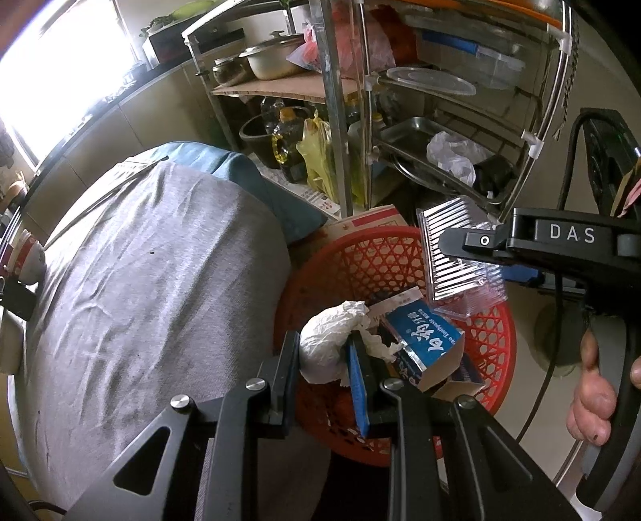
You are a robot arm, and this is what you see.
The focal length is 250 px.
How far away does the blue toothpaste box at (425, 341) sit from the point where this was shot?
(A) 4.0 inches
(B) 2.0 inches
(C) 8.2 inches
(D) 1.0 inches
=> C
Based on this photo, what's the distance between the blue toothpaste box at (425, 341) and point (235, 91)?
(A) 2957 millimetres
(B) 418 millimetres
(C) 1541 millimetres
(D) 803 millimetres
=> D
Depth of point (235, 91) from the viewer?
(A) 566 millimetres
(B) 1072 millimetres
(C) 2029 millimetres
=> A
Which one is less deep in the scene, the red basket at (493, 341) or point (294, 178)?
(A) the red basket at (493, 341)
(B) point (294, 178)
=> A
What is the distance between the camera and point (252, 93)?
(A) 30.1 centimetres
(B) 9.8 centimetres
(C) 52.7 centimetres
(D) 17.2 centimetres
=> C
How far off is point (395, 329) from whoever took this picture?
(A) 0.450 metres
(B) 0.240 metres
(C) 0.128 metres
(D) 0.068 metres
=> B
